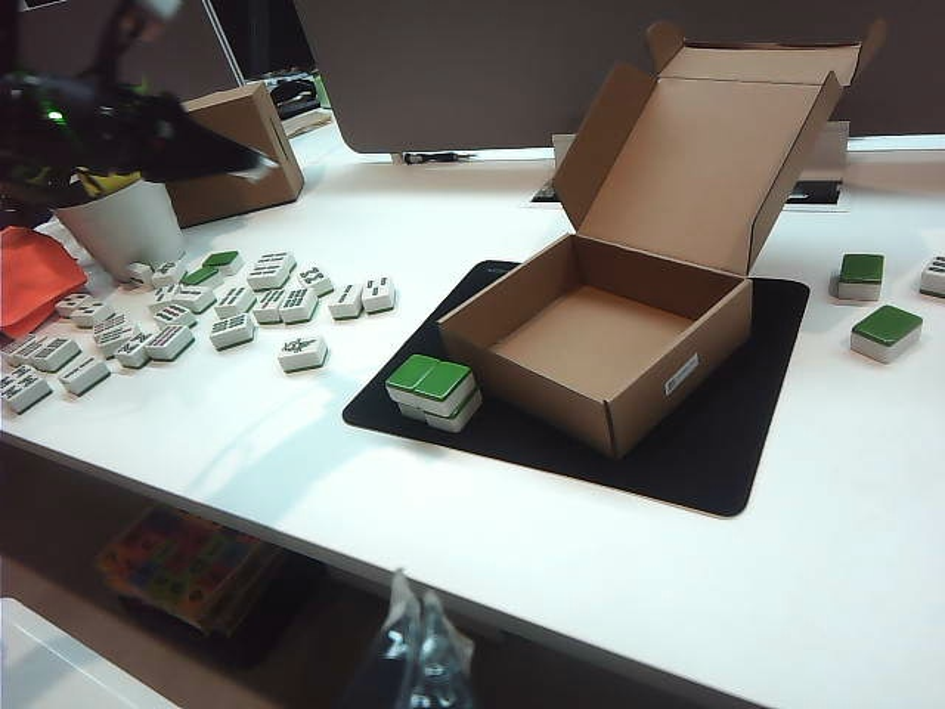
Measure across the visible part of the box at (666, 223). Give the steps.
Physical span ≈ 41.9 cm
Opposite edges: (534, 414), (790, 45)
Span in pixels = √((790 − 534)² + (414 − 45)²) = 449 px
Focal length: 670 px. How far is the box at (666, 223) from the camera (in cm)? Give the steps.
Depth = focal length × physical span / span in pixels = 670 × 41.9 / 449 = 62.5 cm
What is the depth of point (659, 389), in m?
0.511
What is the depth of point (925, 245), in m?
0.637
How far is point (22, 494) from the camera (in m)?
1.846
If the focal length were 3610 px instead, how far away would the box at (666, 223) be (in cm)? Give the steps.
Depth = focal length × physical span / span in pixels = 3610 × 41.9 / 449 = 336.9 cm
